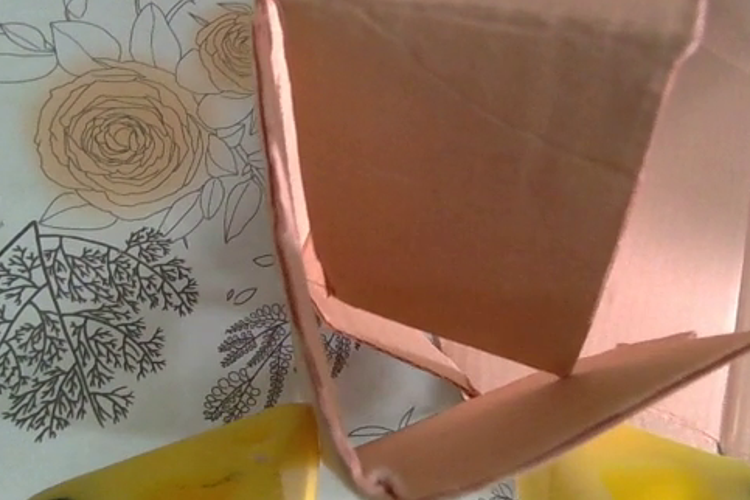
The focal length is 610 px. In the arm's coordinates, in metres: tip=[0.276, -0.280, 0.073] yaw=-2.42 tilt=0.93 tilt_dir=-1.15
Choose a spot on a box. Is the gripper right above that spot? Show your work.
Box: at (494, 69)
Where the gripper would land: (417, 430)
Offset right in the picture ~ -0.014 m, ignoring height (the point only appears right of the landing spot because of the viewpoint)
Offset up in the picture ~ 0.025 m
Picture right, in the arm's axes = (cos(yaw), sin(yaw)) = (cos(-2.42), sin(-2.42)) = (-0.751, -0.661)
Picture up, in the arm's axes = (-sin(yaw), cos(yaw)) = (0.661, -0.751)
Move = offset right * picture right + offset up * picture up = -0.014 * (-0.751, -0.661) + 0.025 * (0.661, -0.751) = (0.027, -0.010) m
Goal = tip + move = (0.276, -0.280) + (0.027, -0.010) = (0.303, -0.290) m
Length of the move = sqrt(0.027**2 + (-0.010)**2) = 0.029 m
Lined up (within 0.02 m)? 0.029 >= 0.02, so no
